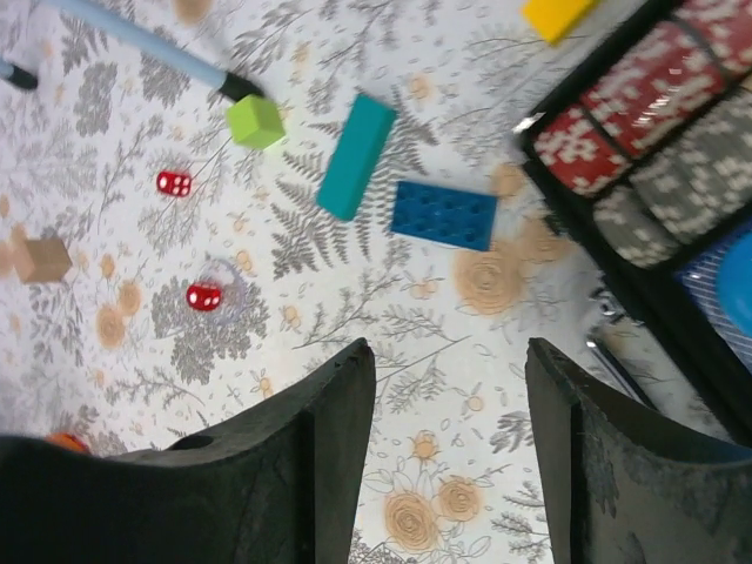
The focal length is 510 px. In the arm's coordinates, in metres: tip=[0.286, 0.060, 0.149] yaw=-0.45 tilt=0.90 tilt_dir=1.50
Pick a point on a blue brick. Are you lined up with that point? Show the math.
Blue brick: pixel (438, 214)
Spot straight below the gripper: (565, 304)
Gap right in the picture: about -0.070 m
Gap up in the picture: about 0.052 m
Picture right, in the arm's axes = (cos(yaw), sin(yaw)) = (cos(-0.45), sin(-0.45)) = (0.900, -0.435)
Picture up, in the arm's axes = (-sin(yaw), cos(yaw)) = (0.435, 0.900)
Move = gap right * picture right + gap up * picture up = -0.070 * (0.900, -0.435) + 0.052 * (0.435, 0.900) = (-0.040, 0.077) m
New position = tip + move = (0.286, 0.060) + (-0.040, 0.077) = (0.246, 0.137) m
Distance to move = sqrt((-0.040)^2 + 0.077^2) = 0.087 m
Lined up (within 0.02 m)? 0.087 >= 0.02, so no
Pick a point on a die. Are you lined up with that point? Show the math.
Die: pixel (172, 181)
Spot straight below the gripper: (565, 304)
Gap right in the picture: about -0.292 m
Gap up in the picture: about 0.085 m
Picture right, in the arm's axes = (cos(yaw), sin(yaw)) = (cos(-0.45), sin(-0.45)) = (0.900, -0.435)
Picture up, in the arm's axes = (-sin(yaw), cos(yaw)) = (0.435, 0.900)
Move = gap right * picture right + gap up * picture up = -0.292 * (0.900, -0.435) + 0.085 * (0.435, 0.900) = (-0.226, 0.204) m
New position = tip + move = (0.286, 0.060) + (-0.226, 0.204) = (0.060, 0.264) m
Distance to move = sqrt((-0.226)^2 + 0.204^2) = 0.304 m
Lined up (within 0.02 m)? 0.304 >= 0.02, so no
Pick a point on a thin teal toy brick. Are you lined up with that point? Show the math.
Thin teal toy brick: pixel (373, 116)
Spot straight below the gripper: (565, 304)
Gap right in the picture: about -0.113 m
Gap up in the picture: about 0.112 m
Picture right, in the arm's axes = (cos(yaw), sin(yaw)) = (cos(-0.45), sin(-0.45)) = (0.900, -0.435)
Picture up, in the arm's axes = (-sin(yaw), cos(yaw)) = (0.435, 0.900)
Move = gap right * picture right + gap up * picture up = -0.113 * (0.900, -0.435) + 0.112 * (0.435, 0.900) = (-0.053, 0.150) m
New position = tip + move = (0.286, 0.060) + (-0.053, 0.150) = (0.233, 0.210) m
Distance to move = sqrt((-0.053)^2 + 0.150^2) = 0.159 m
Lined up (within 0.02 m)? 0.159 >= 0.02, so no
